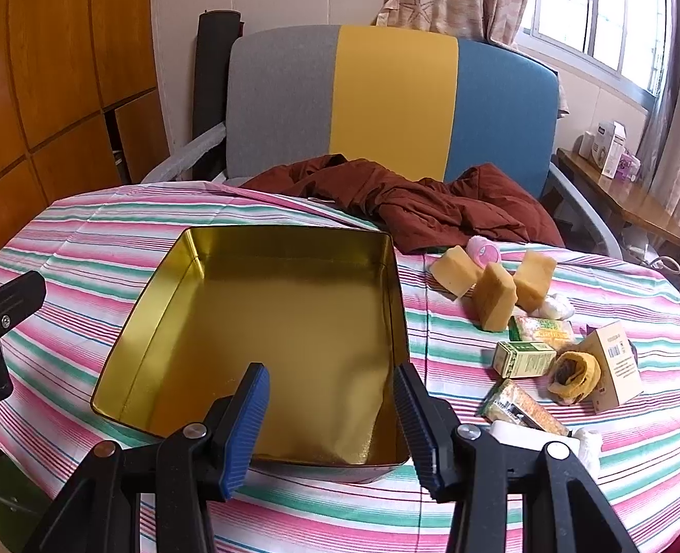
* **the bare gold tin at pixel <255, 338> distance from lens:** 32.6cm.
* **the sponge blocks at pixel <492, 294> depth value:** 33.4cm.
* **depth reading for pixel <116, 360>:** 24.2cm.
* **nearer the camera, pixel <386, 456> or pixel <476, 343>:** Pixel <386, 456>.
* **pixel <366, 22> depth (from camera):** 89.6cm.
